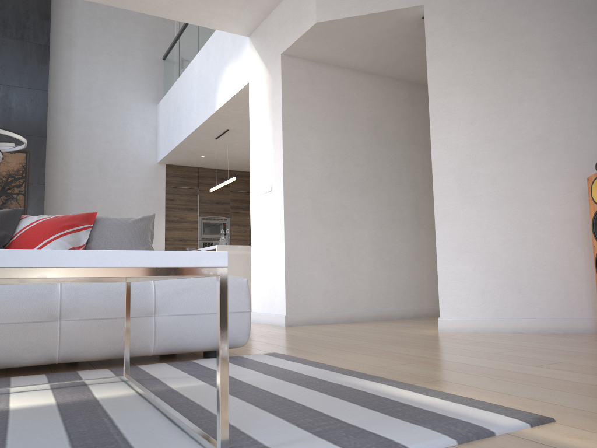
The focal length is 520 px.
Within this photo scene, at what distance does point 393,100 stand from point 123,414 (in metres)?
4.61

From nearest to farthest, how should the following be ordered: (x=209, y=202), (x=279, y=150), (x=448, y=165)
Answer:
(x=448, y=165)
(x=279, y=150)
(x=209, y=202)

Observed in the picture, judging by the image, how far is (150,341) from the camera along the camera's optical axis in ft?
8.02

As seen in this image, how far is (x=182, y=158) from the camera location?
872 centimetres

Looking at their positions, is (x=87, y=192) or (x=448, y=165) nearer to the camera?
(x=448, y=165)

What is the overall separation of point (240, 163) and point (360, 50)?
182 inches

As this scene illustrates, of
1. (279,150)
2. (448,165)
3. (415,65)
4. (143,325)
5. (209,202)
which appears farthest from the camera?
(209,202)

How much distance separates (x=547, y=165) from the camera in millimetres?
3637

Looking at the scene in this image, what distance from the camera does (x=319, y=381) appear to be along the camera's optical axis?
1.91m

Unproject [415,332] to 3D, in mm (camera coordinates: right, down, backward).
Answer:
(857, 793, -3791)

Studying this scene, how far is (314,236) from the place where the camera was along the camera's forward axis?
4.77m

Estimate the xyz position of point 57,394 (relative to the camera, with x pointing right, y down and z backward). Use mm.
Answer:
(-832, 587, -1785)

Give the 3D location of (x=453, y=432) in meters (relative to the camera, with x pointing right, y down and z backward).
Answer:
(0.37, 0.50, -1.23)

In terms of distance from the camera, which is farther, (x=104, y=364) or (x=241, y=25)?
(x=241, y=25)

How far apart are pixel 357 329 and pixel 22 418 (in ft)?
9.58

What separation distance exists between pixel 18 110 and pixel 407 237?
6137mm

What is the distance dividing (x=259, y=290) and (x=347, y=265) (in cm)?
90

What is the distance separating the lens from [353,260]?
495 cm

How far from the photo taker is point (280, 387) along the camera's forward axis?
181 centimetres

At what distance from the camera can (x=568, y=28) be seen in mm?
3695

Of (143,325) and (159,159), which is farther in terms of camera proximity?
(159,159)

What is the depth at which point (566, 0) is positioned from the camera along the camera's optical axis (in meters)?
3.71

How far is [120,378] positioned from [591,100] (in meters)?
3.49
